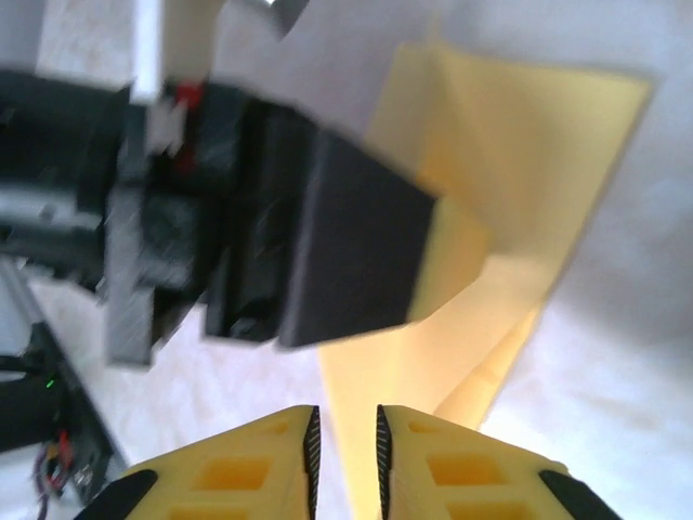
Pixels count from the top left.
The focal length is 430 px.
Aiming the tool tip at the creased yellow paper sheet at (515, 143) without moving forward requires 5.8 cm to the right and 4.7 cm up.
